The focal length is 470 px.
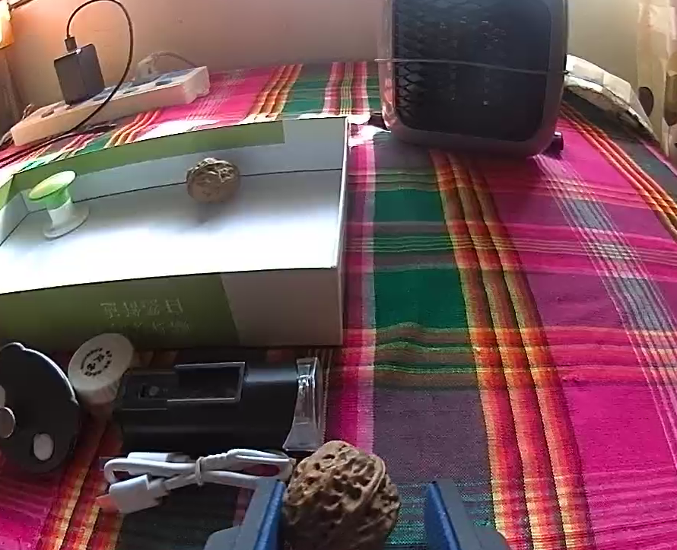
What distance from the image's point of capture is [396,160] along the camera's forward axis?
11.54 inches

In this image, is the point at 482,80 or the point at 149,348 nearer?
the point at 149,348

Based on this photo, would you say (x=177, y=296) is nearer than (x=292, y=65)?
Yes

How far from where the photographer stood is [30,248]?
253 millimetres

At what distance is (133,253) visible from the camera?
0.751 ft

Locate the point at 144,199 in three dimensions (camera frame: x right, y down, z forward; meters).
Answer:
(-0.120, -0.052, 0.276)

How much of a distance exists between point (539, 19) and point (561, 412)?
22.2cm

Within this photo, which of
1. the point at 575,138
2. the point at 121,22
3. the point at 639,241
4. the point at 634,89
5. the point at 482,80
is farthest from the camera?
the point at 121,22

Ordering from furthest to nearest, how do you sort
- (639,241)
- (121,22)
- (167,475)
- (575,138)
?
(121,22)
(575,138)
(639,241)
(167,475)

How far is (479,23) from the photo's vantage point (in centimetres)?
24.1

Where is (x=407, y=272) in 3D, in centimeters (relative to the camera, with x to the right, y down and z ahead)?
(2.9, -0.1, 20.0)

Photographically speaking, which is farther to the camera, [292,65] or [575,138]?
[292,65]

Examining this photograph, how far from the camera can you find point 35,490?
0.414 feet

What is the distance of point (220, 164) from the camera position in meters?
0.252

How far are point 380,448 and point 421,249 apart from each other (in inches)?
4.14

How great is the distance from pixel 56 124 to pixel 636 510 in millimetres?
608

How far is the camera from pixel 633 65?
19.30 inches

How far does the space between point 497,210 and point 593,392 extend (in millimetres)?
123

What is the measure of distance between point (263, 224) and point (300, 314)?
91 mm

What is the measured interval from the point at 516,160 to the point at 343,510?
26.3 cm

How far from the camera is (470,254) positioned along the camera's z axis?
20.8 centimetres

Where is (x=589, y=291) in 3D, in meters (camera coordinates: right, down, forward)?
(0.111, 0.003, 0.187)

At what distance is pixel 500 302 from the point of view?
184 mm
